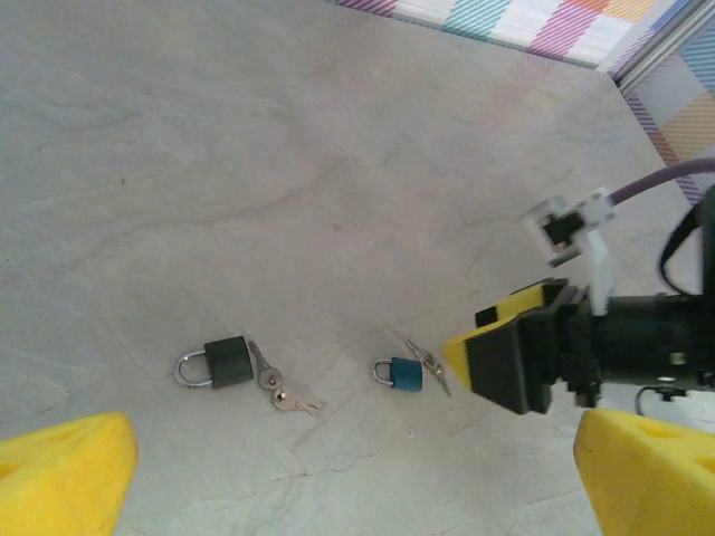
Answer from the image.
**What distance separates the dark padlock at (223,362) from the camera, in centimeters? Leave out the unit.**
29.9

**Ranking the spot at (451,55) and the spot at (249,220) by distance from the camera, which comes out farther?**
spot at (451,55)

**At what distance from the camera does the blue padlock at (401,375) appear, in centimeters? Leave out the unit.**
34.6

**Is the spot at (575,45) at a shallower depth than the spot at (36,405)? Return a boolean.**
False

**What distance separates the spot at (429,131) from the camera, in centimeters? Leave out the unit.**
52.4

